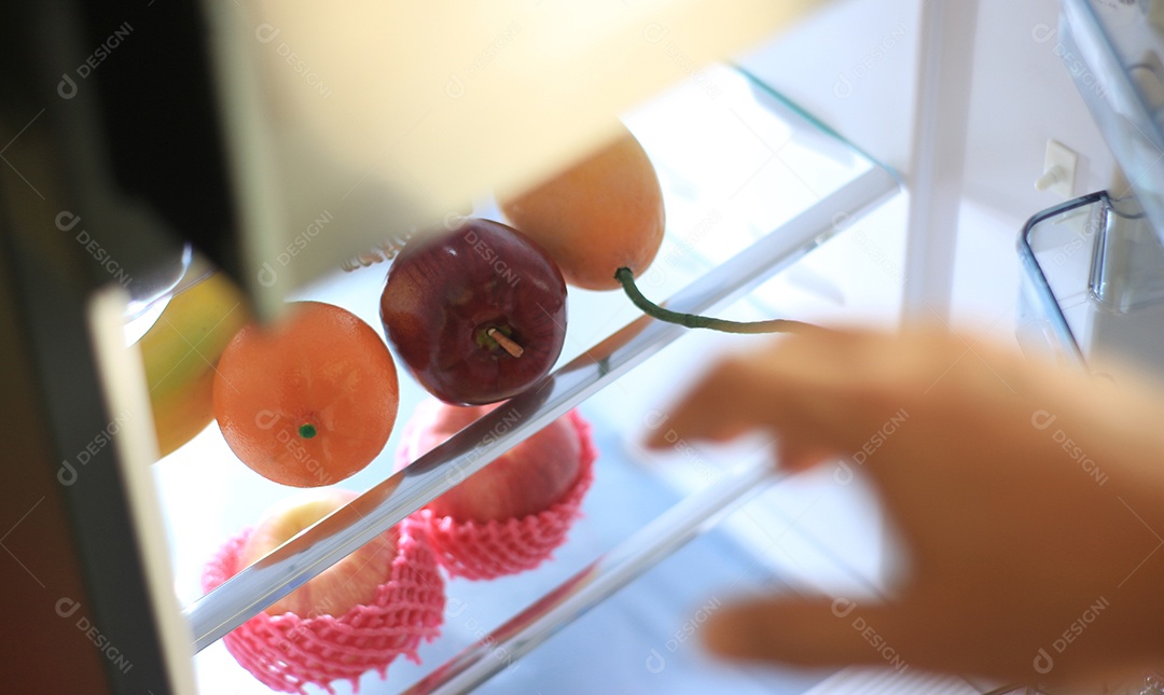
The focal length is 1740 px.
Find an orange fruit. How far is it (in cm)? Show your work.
Position in the image: (307, 394)
Edge pixels: (223, 434), (391, 358)
Span in pixels = sqrt((391 - 223)^2 + (434 - 358)^2) = 184 px
Physical span ≈ 7.0 cm
Depth = focal length * physical span / span in pixels = 1740 * 7.0 / 184 = 66.2 cm
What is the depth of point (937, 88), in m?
0.83
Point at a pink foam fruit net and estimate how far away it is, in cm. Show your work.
Position in the image: (345, 634)
Edge pixels: (226, 648), (442, 601)
Span in pixels = sqrt((442 - 226)^2 + (648 - 601)^2) = 221 px
Physical span ≈ 9.8 cm
Depth = focal length * physical span / span in pixels = 1740 * 9.8 / 221 = 77.2 cm
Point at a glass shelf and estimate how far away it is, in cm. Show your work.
Position in the image: (702, 264)
Edge pixels: (195, 649), (842, 142)
Span in pixels = sqrt((842 - 195)^2 + (649 - 142)^2) = 822 px
Physical span ≈ 38.1 cm
Depth = focal length * physical span / span in pixels = 1740 * 38.1 / 822 = 80.6 cm
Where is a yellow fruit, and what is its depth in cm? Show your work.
Position in the image: (190, 357)
Edge pixels: (160, 454), (218, 273)
Span in pixels = sqrt((218 - 160)^2 + (454 - 273)^2) = 190 px
Physical span ≈ 7.0 cm
Depth = focal length * physical span / span in pixels = 1740 * 7.0 / 190 = 64.1 cm
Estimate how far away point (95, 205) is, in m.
0.39
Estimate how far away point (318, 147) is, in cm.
43.3
